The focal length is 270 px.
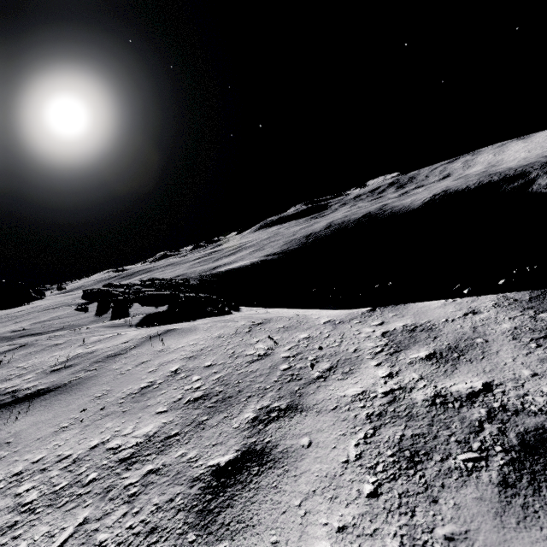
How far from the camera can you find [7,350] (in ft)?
18.3

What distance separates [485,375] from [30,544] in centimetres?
212

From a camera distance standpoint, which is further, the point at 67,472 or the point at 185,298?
the point at 185,298

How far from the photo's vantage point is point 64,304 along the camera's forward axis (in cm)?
2020

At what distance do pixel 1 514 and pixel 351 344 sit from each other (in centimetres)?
215

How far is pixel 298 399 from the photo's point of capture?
160 cm

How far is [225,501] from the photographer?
1038 millimetres

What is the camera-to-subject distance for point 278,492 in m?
1.02

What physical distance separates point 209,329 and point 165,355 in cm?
67

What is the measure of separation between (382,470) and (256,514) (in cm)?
47

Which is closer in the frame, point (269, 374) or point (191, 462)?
point (191, 462)

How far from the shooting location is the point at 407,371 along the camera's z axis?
161 centimetres

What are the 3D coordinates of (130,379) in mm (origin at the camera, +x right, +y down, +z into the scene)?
(-1324, 984, 2529)

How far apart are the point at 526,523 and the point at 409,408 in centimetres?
56

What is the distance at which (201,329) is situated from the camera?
11.8 feet

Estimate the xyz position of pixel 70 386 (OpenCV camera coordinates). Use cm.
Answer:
(-202, 113, 273)

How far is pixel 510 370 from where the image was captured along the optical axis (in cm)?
138

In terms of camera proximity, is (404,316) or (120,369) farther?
(120,369)

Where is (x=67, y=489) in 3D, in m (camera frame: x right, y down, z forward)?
(-1.01, 1.05, 1.33)

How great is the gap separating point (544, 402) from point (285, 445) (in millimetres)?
1088

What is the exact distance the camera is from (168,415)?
1792 mm

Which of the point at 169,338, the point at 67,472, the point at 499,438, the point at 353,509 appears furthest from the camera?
the point at 169,338

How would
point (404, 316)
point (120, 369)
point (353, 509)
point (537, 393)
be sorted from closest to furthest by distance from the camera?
point (353, 509), point (537, 393), point (404, 316), point (120, 369)
